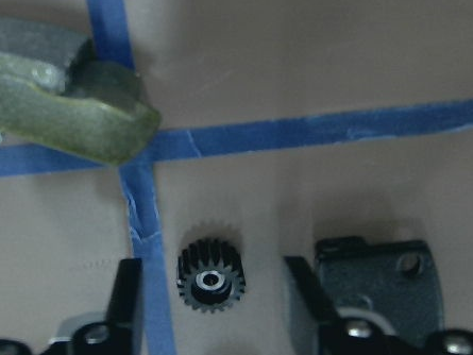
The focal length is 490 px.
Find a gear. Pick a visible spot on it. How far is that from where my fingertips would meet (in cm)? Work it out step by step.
Where the fingertips would meet: at (211, 286), depth ≈ 16.0 cm
Gear: at (210, 280), depth ≈ 16.0 cm
Forward = object depth - fingertip depth = 16.0 - 16.0 = 0.0 cm
Right of the fingertips ≈ 0.0 cm
Down from the fingertips ≈ -0.2 cm
Total distance = √(forward² + right² + down²) = √(0.0² + 0.0² + (-0.2)²) = 0.2 cm
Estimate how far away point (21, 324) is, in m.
0.174
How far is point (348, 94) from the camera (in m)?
0.143
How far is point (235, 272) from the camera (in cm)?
15.6
